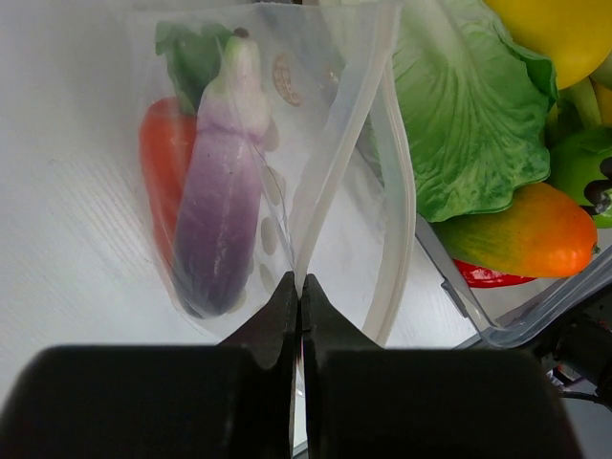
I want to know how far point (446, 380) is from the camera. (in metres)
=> 0.03
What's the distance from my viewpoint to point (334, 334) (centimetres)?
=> 9
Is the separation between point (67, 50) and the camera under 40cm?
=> Yep
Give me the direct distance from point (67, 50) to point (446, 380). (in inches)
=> 11
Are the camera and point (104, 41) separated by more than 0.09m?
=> Yep
